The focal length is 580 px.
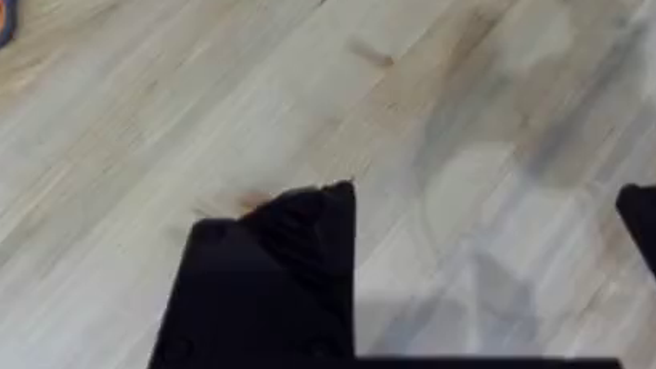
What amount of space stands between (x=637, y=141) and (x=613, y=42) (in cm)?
9.6

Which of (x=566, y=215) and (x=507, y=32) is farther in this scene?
(x=507, y=32)

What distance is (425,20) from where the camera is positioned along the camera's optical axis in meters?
0.526

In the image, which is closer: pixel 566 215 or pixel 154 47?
pixel 566 215

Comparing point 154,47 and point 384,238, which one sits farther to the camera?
point 154,47

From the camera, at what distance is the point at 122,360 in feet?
1.497

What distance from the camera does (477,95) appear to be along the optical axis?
0.506 m

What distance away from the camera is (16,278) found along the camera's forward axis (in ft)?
1.551

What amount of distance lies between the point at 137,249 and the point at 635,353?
400mm

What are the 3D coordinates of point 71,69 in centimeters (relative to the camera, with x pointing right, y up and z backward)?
(-22.4, 10.1, -51.7)

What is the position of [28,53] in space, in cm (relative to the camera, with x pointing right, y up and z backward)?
(-26.4, 11.6, -52.2)

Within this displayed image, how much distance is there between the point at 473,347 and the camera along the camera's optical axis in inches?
17.91

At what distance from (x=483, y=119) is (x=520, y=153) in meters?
0.043

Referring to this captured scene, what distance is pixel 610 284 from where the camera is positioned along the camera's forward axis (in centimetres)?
46.5

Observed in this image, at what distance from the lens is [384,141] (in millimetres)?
497

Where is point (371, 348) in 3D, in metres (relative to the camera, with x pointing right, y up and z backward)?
(0.034, -0.126, -0.455)

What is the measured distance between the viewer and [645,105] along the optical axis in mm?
503

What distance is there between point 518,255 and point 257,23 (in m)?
0.304

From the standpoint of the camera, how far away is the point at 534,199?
0.483 metres

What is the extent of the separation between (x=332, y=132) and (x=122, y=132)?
178mm

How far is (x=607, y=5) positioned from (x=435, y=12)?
16.2 cm
